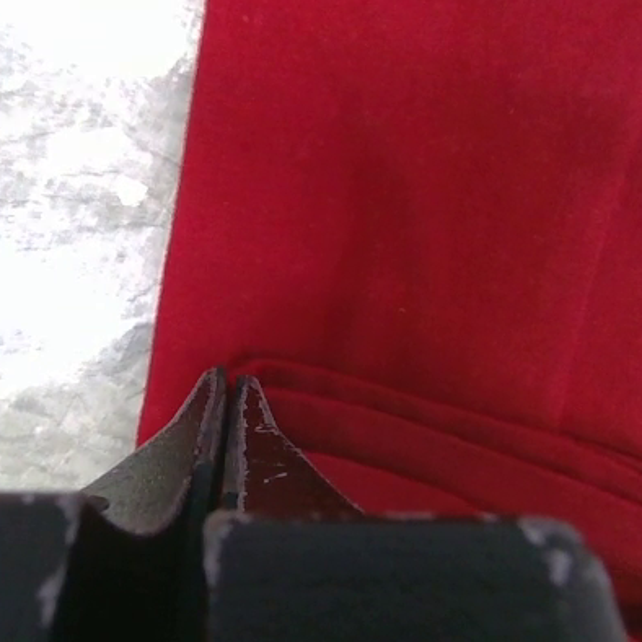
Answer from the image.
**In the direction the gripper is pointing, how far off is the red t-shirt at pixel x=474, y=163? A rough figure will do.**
4 centimeters

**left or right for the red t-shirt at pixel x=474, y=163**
right

